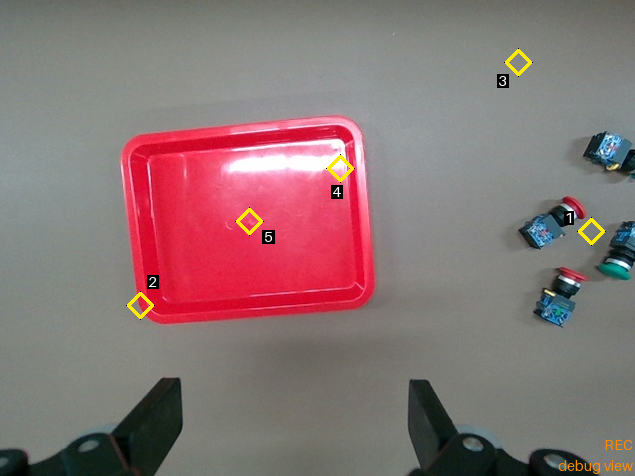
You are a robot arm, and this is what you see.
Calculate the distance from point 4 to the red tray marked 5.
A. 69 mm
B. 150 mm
B.
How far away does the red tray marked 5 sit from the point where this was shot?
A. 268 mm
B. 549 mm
B.
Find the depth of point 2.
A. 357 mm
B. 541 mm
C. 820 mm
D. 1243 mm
B.
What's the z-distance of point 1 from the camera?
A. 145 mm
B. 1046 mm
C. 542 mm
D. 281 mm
C.
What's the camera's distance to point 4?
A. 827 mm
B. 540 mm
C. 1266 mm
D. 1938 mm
B.
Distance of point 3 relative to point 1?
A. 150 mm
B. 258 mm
B.
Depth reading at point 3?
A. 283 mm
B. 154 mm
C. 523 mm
C.
